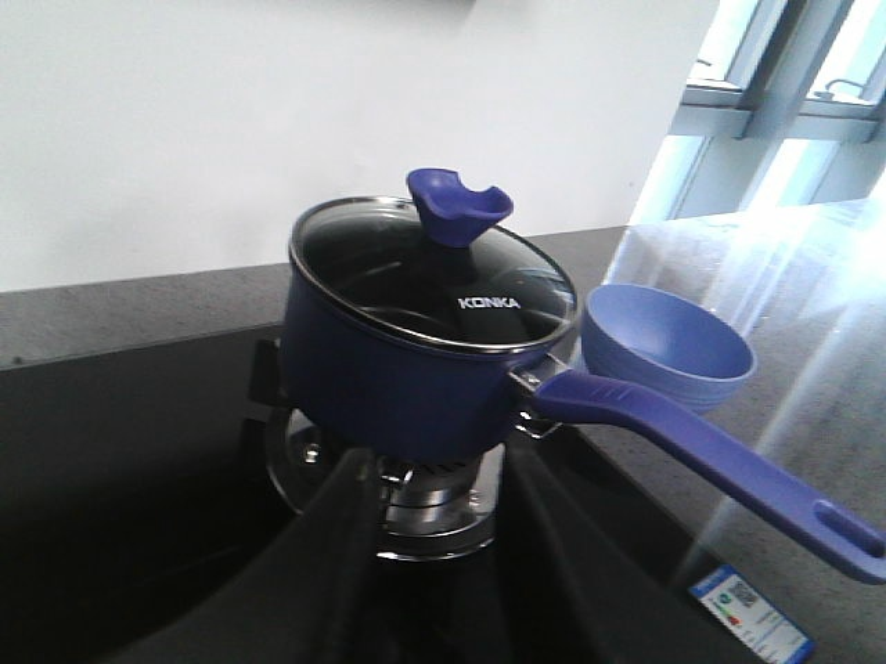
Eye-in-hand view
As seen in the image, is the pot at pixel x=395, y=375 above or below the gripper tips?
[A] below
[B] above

B

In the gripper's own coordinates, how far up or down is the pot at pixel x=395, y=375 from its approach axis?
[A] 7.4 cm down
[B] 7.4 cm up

A

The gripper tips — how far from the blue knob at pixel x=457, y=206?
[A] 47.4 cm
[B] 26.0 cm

B

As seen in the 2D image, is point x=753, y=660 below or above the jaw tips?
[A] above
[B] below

B

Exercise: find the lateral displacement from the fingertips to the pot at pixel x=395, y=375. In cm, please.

2.0 cm to the left.

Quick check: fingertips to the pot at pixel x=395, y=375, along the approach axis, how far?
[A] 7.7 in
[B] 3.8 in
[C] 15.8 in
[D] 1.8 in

A

